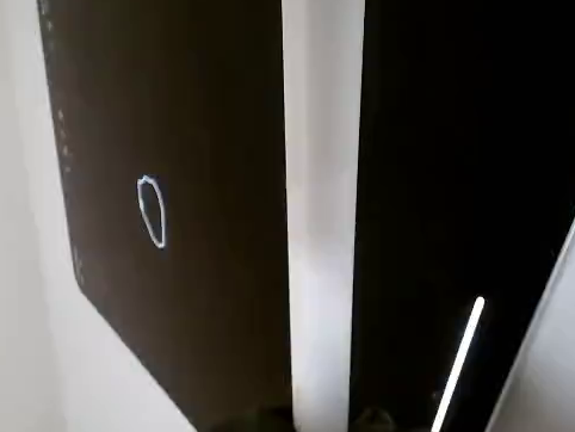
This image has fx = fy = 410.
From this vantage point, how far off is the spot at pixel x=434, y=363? About 4.0 in
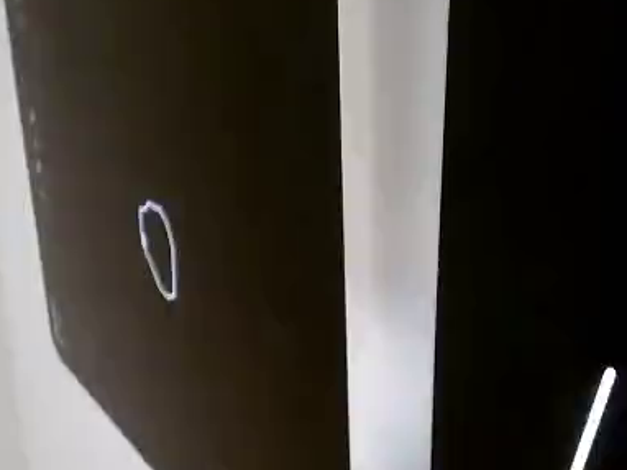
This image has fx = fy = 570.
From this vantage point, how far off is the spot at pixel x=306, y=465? About 6.1 in
